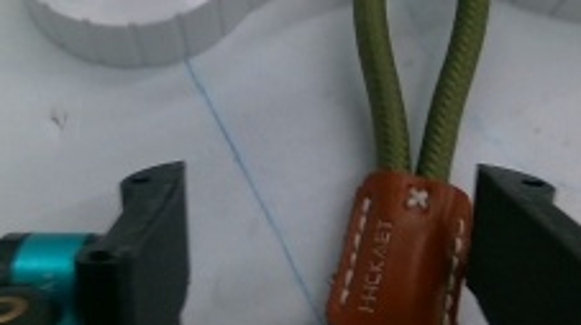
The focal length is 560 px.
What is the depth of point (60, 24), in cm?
12.2
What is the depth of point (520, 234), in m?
0.078
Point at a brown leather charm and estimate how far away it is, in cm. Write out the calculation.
Location: (395, 293)
Edges: (339, 264), (459, 294)
Span in pixels = sqrt((459 - 339)^2 + (294 - 264)^2) = 124 px
True span ≈ 2.3 cm
Distance = focal length * true span / span in pixels = 560 * 2.3 / 124 = 10.4 cm
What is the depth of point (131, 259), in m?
0.066
